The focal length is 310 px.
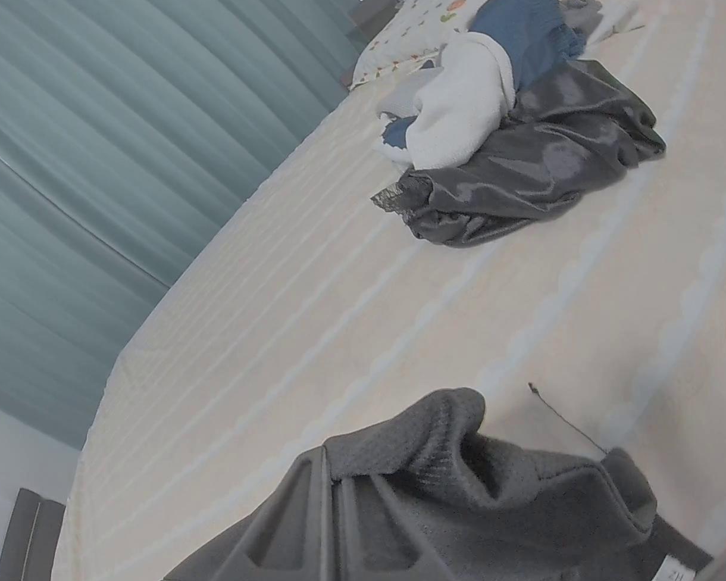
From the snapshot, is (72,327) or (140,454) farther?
(72,327)

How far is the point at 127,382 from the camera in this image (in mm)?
787

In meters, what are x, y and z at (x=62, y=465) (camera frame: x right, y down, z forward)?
(-2.217, 1.344, 1.460)

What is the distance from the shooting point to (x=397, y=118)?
0.391 m

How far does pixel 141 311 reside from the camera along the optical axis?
140.9cm

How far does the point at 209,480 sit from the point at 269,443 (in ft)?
0.349

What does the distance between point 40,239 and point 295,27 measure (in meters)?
1.658

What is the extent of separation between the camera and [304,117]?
1344mm

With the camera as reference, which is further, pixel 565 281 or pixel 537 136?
pixel 537 136

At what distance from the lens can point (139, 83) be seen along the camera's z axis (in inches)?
38.85

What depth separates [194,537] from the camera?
243mm

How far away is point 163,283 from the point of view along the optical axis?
1.402 m

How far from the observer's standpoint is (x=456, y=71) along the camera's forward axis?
0.271m

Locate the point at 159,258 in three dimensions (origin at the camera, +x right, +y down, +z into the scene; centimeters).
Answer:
(-101.8, -16.6, 134.2)

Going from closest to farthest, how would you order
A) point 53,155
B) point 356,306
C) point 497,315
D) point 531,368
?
point 531,368
point 497,315
point 356,306
point 53,155

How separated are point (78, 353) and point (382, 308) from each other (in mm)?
2034

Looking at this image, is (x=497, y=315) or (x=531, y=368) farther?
(x=497, y=315)

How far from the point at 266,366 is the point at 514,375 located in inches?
10.74

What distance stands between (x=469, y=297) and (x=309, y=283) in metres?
0.225

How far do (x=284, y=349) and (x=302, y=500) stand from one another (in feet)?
0.959

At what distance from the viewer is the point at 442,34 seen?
0.500 metres

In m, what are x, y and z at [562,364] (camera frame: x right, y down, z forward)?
(0.119, 0.043, 0.167)

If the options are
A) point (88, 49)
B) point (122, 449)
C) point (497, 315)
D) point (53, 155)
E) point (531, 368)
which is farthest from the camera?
point (53, 155)
